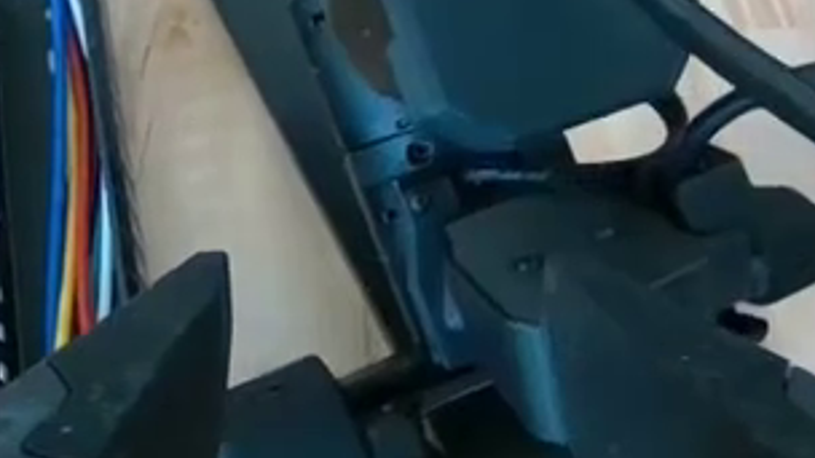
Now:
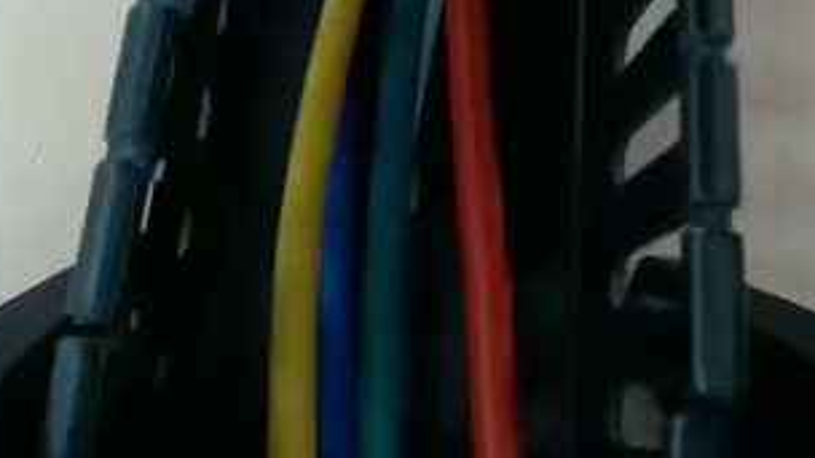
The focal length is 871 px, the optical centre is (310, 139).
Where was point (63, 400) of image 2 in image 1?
on the gripper
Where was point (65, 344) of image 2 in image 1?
on the gripper
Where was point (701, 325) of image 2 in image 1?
on the gripper
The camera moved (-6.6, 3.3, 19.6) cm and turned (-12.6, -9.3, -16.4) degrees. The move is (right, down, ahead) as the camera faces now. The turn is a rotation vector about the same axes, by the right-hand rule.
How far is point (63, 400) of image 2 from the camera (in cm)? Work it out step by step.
In image 1: it moves with the camera, so can't triangulate
Depth by eye ≈ 7.7 cm
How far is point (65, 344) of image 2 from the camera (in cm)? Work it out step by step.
In image 1: it moves with the camera, so can't triangulate
Depth by eye ≈ 7.8 cm
